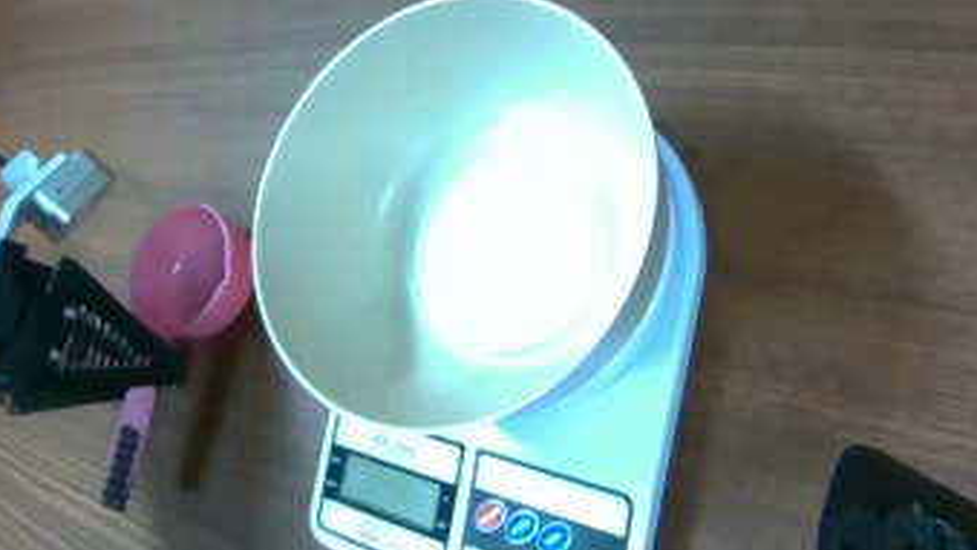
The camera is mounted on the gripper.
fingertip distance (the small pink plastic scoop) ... 43.4 cm.
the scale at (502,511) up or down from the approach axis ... Down.
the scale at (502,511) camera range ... 37.2 cm.
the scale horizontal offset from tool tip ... 5.0 cm to the right.
